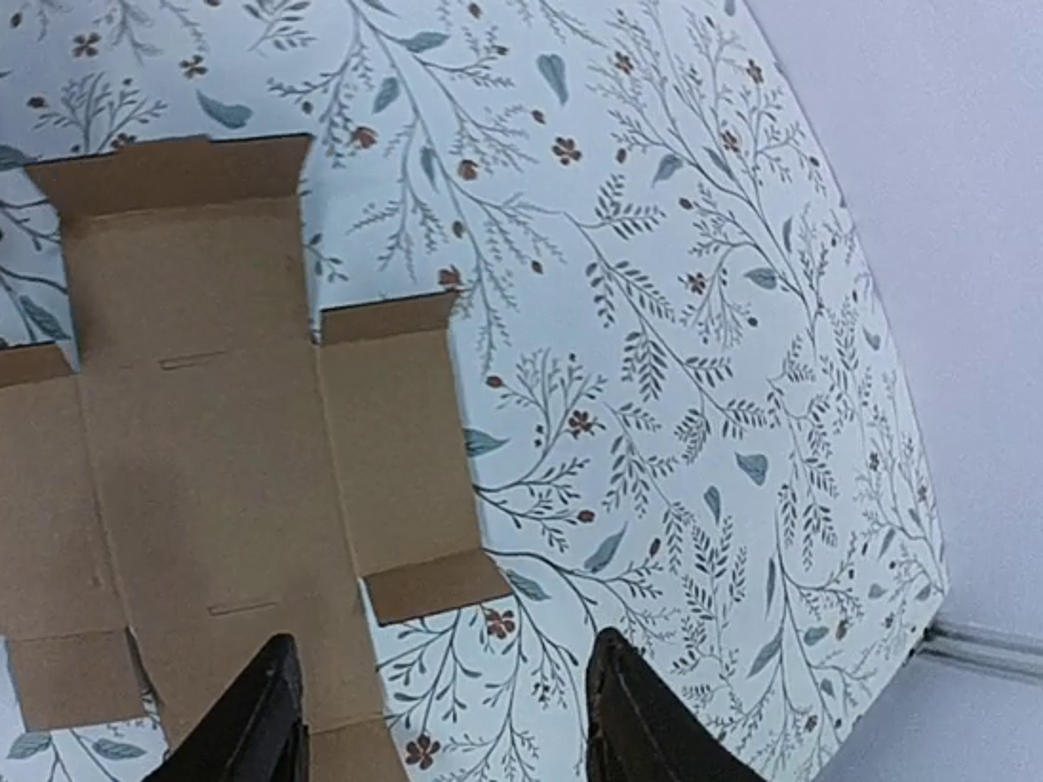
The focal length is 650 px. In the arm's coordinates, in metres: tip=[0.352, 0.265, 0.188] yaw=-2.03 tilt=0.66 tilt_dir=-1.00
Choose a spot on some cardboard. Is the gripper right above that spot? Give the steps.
Cardboard: pixel (160, 508)
Spot straight below the gripper: (283, 505)
Error right in the picture ≈ -0.052 m
Error up in the picture ≈ 0.000 m
Picture right, in the arm's axes = (cos(yaw), sin(yaw)) = (cos(-2.03), sin(-2.03)) = (-0.443, -0.896)
Picture up, in the arm's axes = (-sin(yaw), cos(yaw)) = (0.896, -0.443)
Move = error right × picture right + error up × picture up = -0.052 × (-0.443, -0.896) + 0.000 × (0.896, -0.443) = (0.023, 0.047) m
Target = tip + move = (0.352, 0.265) + (0.023, 0.047) = (0.375, 0.312) m
Length of the move = √(0.023² + 0.047²) = 0.052 m
Lined up (within 0.02 m)? 0.052 ≥ 0.02, so no
